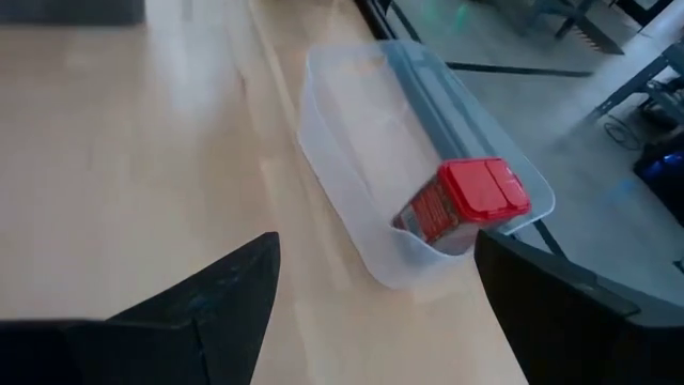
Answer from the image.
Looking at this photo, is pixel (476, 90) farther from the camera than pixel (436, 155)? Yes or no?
Yes.
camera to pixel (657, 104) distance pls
264.2 cm.
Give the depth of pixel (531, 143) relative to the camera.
198.9 cm.
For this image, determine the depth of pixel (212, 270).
8.0 cm.
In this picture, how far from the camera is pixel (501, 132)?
29.8 cm.
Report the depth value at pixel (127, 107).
28.7 cm.
